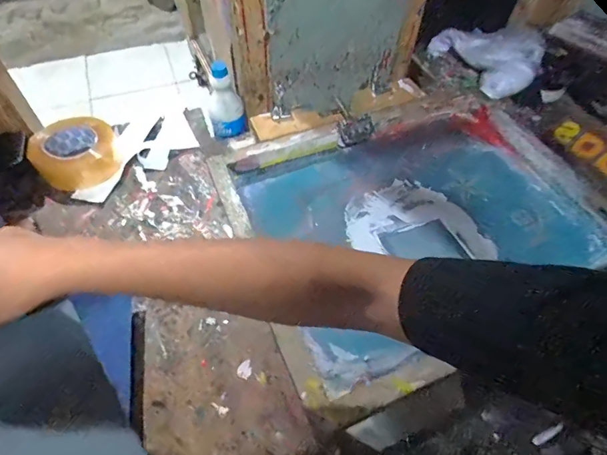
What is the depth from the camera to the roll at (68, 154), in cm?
66.8
